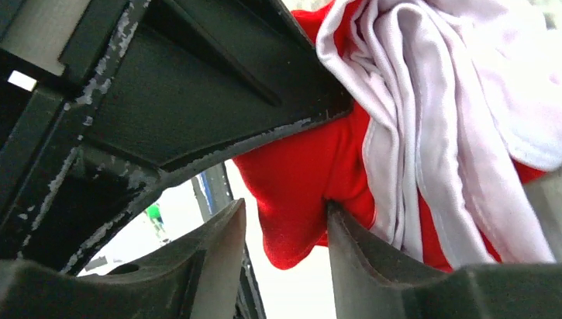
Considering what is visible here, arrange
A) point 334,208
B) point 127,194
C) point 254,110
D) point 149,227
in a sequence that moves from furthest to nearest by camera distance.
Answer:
point 149,227 > point 334,208 > point 254,110 > point 127,194

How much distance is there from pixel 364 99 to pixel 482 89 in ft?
0.112

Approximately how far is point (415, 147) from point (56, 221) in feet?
0.320

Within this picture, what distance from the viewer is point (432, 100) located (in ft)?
0.316

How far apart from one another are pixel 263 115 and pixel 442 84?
5.2cm

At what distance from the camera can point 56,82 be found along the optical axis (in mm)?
63

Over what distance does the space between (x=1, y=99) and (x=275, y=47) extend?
0.228ft

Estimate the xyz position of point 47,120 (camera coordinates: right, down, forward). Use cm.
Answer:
(-4.2, -0.7, 6.3)

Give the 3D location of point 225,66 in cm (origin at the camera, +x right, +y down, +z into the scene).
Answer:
(-1.5, -2.5, 9.4)

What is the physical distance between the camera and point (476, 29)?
8.9cm

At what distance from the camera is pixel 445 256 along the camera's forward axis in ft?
0.352

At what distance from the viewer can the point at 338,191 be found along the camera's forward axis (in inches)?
4.95

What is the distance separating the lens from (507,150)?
9.0 cm

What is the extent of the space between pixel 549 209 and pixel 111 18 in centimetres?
11.4

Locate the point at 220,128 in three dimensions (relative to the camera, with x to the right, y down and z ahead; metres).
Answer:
(-0.017, -0.009, 0.095)

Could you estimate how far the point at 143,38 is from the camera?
0.084 meters

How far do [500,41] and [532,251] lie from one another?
5.7cm

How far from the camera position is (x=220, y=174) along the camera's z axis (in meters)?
0.323

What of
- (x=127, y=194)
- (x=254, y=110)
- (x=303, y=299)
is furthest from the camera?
(x=303, y=299)

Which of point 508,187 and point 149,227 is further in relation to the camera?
point 149,227

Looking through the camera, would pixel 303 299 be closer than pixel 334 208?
No

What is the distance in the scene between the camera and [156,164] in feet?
0.275

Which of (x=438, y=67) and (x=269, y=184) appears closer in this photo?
(x=438, y=67)
